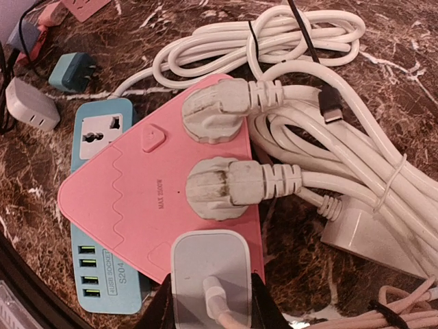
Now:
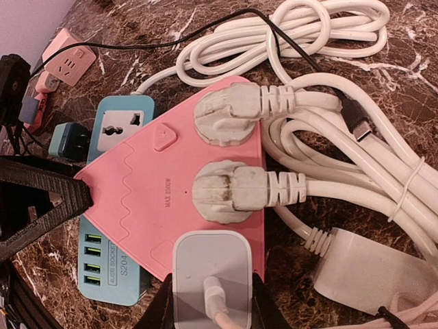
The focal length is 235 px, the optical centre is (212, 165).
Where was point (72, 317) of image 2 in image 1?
[49, 261]
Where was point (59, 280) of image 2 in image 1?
[38, 219]
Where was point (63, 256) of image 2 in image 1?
[46, 192]
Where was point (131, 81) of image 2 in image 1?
[152, 25]
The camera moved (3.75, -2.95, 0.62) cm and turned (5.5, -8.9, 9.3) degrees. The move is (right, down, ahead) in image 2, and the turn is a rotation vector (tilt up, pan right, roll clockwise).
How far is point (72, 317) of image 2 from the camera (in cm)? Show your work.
Match in image 1: (49, 261)
Lens distortion: too large to triangulate
Depth by eye ≈ 19.0 cm
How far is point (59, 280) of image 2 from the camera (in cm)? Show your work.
Match in image 1: (38, 219)
Lens distortion: too large to triangulate
Depth by eye ≈ 21.0 cm
